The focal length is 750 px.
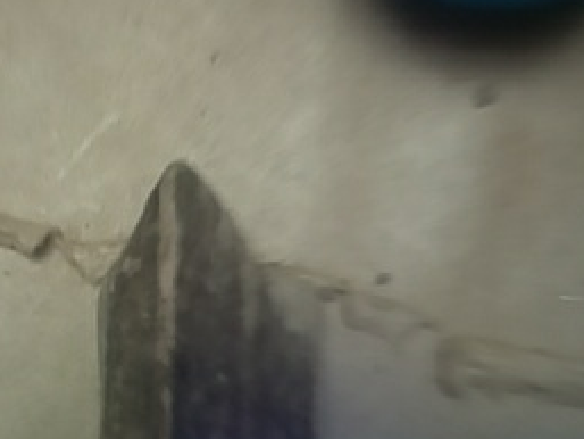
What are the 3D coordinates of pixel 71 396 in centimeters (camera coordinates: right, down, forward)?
(-2.6, 2.1, 8.6)

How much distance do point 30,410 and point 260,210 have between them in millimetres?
37

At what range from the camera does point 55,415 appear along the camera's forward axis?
86mm

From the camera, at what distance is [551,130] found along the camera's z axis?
3.83 inches

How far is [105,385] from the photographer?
86 mm

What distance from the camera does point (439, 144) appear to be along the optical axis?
0.313ft

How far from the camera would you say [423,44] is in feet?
0.32

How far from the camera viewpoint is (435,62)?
0.10 meters

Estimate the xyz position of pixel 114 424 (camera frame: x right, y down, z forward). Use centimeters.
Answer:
(-2.0, 2.3, 8.3)

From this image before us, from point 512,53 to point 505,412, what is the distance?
0.04m

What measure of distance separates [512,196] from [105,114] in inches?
1.96

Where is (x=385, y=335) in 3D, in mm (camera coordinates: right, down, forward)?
(11, 14, 92)

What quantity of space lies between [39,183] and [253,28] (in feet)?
0.10

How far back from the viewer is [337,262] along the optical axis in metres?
0.09

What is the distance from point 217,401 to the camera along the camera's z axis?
0.08 m

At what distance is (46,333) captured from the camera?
0.285 ft

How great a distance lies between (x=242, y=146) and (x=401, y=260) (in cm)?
2.3
